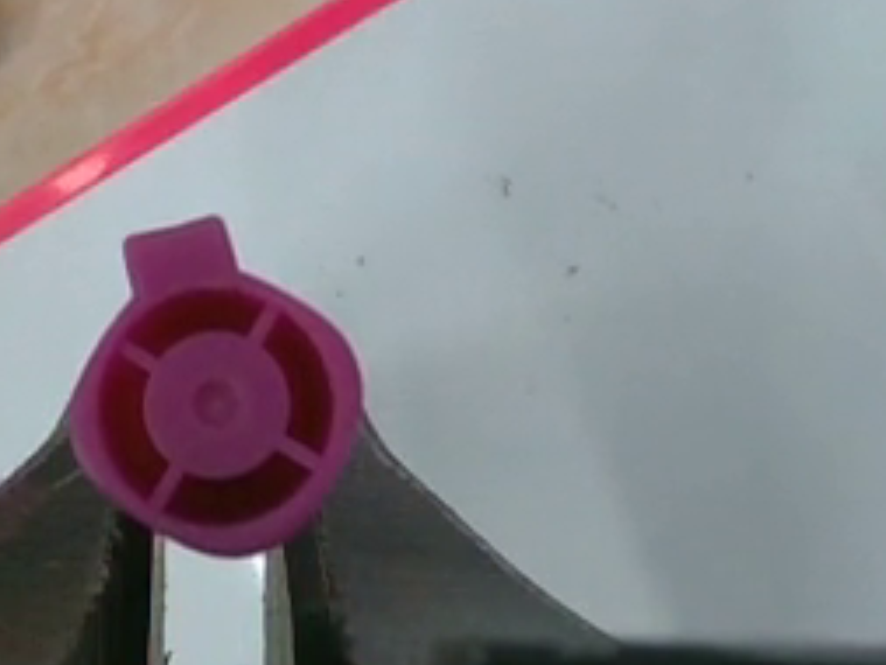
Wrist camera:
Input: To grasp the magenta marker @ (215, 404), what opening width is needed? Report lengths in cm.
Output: It measures about 1.7 cm.
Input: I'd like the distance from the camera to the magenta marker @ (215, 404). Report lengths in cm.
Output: It's roughly 8.5 cm from the lens.
